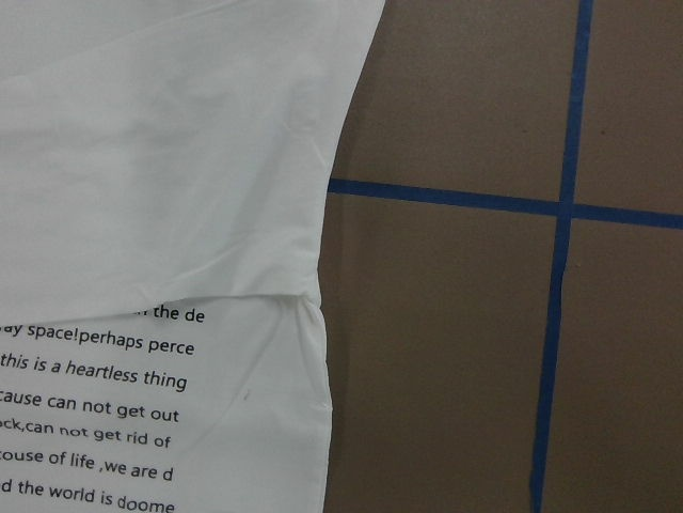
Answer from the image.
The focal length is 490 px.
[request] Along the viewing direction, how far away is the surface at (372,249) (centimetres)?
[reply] About 34.2 centimetres from the camera.
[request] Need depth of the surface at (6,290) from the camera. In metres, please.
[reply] Depth: 0.336 metres.
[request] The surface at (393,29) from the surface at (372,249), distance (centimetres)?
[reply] About 15.6 centimetres, straight-line.
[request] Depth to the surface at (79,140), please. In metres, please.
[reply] Somewhere near 0.339 metres.
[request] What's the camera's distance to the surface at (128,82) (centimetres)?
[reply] Roughly 34.1 centimetres.
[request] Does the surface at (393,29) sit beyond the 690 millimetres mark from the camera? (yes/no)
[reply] no
